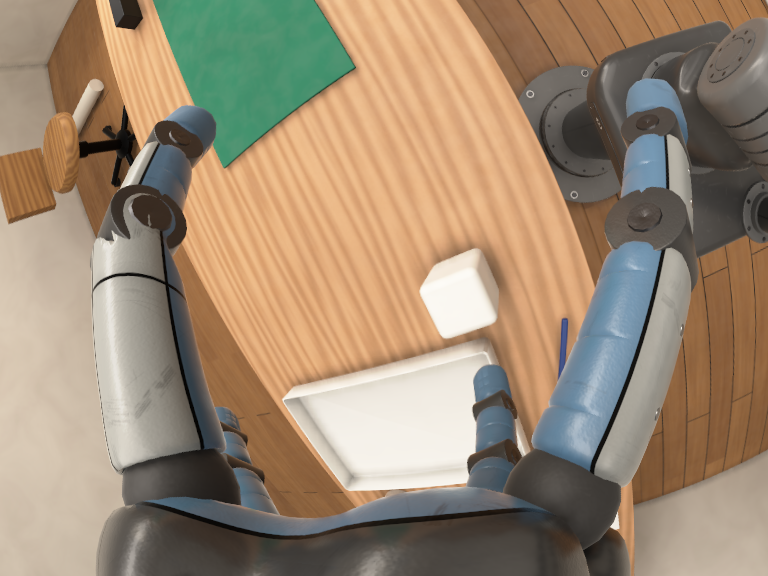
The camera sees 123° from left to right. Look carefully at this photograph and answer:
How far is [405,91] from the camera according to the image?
1.656ft

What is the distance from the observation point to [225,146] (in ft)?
2.08

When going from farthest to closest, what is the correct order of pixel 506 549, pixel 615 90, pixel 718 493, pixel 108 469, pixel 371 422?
pixel 108 469
pixel 718 493
pixel 371 422
pixel 615 90
pixel 506 549

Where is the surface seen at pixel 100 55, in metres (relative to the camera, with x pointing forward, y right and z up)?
(1.528, -1.962, 1.609)

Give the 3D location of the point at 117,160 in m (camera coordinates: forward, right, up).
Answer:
(1.661, -1.635, 0.782)

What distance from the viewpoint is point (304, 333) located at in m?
0.74

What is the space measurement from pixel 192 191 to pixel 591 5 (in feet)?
4.60

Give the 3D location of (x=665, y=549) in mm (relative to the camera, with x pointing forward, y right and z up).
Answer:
(1092, 1489, -1383)

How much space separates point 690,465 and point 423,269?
2038 millimetres

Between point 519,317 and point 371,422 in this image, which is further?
point 371,422

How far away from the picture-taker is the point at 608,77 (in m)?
0.32

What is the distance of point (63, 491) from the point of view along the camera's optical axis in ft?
4.28

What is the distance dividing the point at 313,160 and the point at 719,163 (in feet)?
1.99

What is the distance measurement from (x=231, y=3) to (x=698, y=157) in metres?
0.82

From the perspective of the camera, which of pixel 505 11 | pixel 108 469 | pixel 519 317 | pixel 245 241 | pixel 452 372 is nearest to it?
pixel 519 317

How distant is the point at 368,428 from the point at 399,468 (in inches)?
5.67

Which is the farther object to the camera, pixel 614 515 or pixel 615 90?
pixel 615 90

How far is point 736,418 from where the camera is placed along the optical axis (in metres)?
1.11

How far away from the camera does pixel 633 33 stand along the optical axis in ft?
2.65

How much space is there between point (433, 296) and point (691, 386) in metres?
1.57

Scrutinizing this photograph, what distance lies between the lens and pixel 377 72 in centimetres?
50.5

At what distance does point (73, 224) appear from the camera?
195.9 cm
